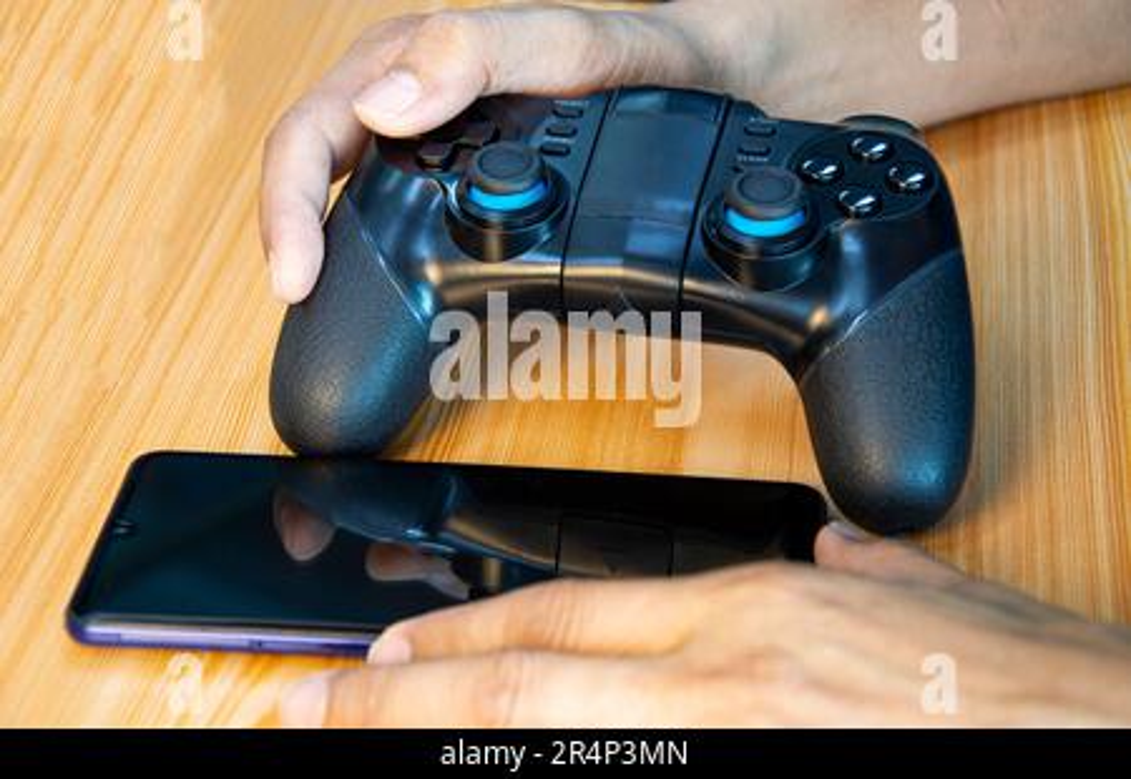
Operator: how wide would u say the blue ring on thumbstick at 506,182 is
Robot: 1.8cm
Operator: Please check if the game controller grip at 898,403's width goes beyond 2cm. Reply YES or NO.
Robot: YES
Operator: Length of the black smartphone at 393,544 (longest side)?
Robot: 16.0cm
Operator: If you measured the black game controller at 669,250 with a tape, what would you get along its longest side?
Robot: 14.4cm
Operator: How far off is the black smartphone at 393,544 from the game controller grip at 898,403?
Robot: 11.4cm
